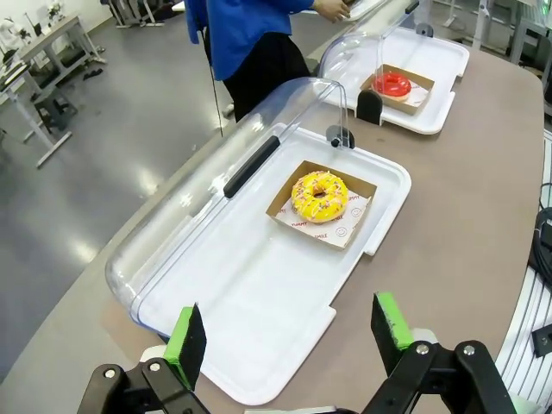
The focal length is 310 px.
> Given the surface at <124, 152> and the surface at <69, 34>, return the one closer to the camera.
the surface at <124, 152>
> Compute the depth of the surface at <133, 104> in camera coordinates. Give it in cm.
approx. 257 centimeters
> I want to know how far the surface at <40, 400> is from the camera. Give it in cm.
approx. 117 centimeters
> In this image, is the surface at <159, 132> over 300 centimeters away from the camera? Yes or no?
no
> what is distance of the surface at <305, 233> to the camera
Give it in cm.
approx. 48 centimeters
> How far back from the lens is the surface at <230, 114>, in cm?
approx. 219 centimeters
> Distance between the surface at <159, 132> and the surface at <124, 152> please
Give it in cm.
approx. 32 centimeters
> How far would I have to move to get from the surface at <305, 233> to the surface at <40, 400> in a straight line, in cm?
approx. 188 centimeters
